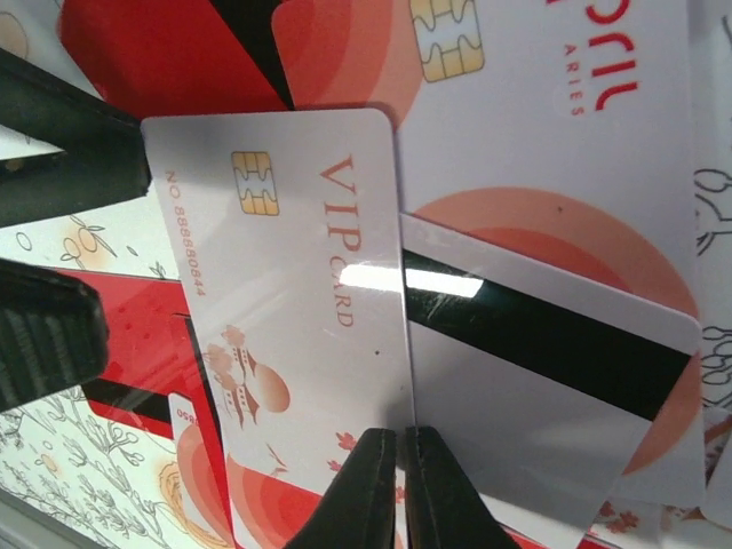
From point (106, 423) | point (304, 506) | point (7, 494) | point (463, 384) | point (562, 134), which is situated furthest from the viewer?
point (7, 494)

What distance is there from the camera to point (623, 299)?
65mm

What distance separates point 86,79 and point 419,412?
9.5 centimetres

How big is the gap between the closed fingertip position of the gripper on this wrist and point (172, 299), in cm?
6.7

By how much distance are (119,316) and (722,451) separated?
13.7 cm

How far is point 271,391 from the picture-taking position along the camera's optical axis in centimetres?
11.2

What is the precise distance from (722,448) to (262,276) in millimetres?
82

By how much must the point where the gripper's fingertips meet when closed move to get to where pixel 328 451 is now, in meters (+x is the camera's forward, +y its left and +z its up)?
(0.015, 0.016, -0.005)

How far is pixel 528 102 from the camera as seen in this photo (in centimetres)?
6.2

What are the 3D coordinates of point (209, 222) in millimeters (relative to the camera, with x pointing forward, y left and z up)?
(100, 31, 10)

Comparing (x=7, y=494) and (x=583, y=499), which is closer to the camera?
(x=583, y=499)

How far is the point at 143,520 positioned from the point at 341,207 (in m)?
0.171

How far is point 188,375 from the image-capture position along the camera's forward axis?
0.425 ft

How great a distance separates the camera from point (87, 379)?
68 mm

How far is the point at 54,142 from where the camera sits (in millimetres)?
96

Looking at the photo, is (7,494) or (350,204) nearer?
(350,204)

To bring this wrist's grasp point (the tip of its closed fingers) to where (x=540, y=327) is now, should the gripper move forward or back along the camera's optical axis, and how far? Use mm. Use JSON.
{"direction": "back", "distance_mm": 23}

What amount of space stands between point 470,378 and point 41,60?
0.111 metres

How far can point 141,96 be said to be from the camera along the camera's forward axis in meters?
0.098

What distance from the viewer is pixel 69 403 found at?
0.588ft

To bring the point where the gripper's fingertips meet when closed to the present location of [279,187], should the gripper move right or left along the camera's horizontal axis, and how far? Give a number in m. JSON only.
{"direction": "left", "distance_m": 0.023}

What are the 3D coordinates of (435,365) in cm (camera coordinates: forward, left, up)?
(8.5, -1.2, -1.6)

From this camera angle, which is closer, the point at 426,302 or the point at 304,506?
the point at 426,302

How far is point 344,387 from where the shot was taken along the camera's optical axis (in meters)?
0.099

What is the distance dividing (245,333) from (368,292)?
0.036 metres

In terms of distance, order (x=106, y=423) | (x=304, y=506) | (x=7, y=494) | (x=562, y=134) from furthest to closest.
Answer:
(x=7, y=494), (x=106, y=423), (x=304, y=506), (x=562, y=134)

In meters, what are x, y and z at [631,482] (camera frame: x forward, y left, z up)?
(0.075, -0.043, -0.033)
